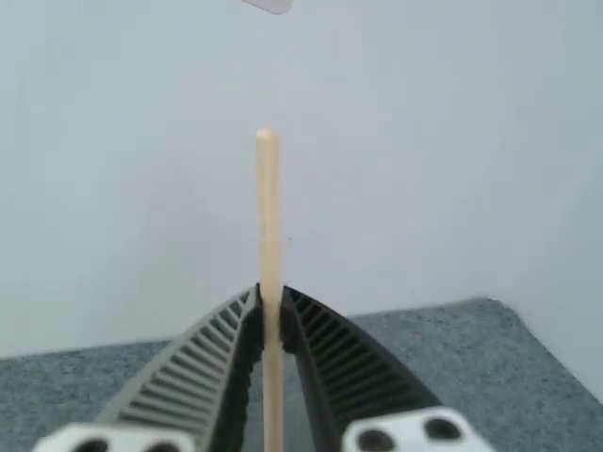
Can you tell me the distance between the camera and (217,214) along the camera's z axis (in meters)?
0.38

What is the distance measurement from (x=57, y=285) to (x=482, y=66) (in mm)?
395

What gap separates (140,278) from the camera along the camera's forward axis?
39.8 centimetres

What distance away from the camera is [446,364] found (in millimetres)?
470

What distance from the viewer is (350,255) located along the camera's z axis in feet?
1.63

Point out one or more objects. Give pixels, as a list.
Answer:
- single chopstick (268, 207)

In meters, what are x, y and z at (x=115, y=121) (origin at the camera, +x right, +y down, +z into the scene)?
(-0.115, -0.065, 0.280)

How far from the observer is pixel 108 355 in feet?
1.10

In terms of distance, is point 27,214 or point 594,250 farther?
point 594,250

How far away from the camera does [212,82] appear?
0.28 m

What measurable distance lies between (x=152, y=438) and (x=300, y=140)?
11.46 inches

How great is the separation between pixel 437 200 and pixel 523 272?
0.24 meters

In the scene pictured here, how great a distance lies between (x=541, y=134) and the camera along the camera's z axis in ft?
1.46

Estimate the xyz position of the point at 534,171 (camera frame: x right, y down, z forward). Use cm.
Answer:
(27.6, -5.6, 49.0)

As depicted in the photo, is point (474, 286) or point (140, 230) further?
point (474, 286)

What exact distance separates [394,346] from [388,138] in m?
0.22

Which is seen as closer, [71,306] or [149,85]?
[149,85]

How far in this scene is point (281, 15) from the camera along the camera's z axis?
264 mm
